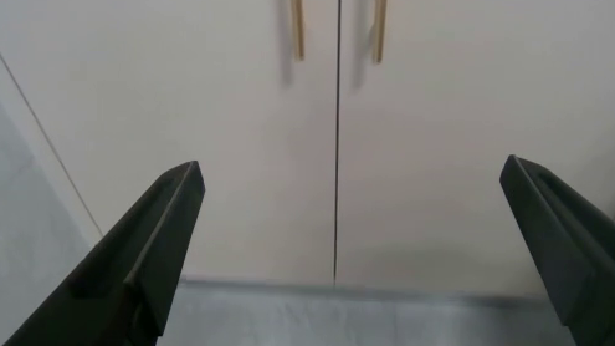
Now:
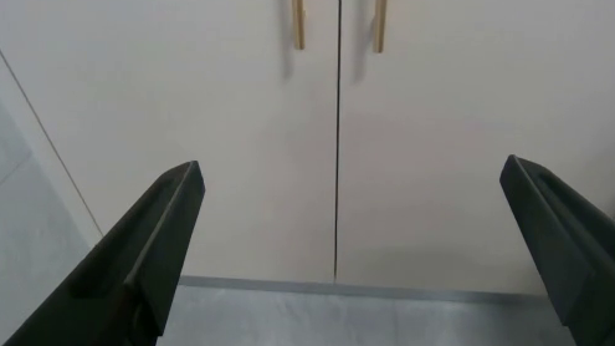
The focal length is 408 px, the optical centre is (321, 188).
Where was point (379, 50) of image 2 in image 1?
[378, 60]
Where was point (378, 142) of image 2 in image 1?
[377, 147]
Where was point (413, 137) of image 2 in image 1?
[412, 142]
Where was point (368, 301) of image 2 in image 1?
[367, 303]
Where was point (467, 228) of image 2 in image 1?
[466, 231]
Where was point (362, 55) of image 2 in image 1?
[361, 61]
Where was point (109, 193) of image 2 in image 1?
[111, 196]
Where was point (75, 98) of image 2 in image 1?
[76, 103]
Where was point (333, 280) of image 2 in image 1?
[333, 281]
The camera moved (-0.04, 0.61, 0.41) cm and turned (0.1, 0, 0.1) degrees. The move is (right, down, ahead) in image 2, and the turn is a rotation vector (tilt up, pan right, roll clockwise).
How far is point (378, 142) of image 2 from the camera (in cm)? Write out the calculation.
Match in image 1: (377, 147)
Lens distortion: small
Corrected for the turn = (377, 147) rotated by (-0.1, 0, -0.1) degrees = (377, 148)
Shift in y = 148 − 142 = 6 px, too small to triangulate
Depth ≈ 49.7 cm
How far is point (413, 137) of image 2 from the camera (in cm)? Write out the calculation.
Match in image 1: (412, 142)
Lens distortion: small
Corrected for the turn = (412, 142) rotated by (-0.1, 0, -0.1) degrees = (412, 143)
Shift in y = 143 − 137 = 6 px, too small to triangulate
Depth ≈ 49.0 cm
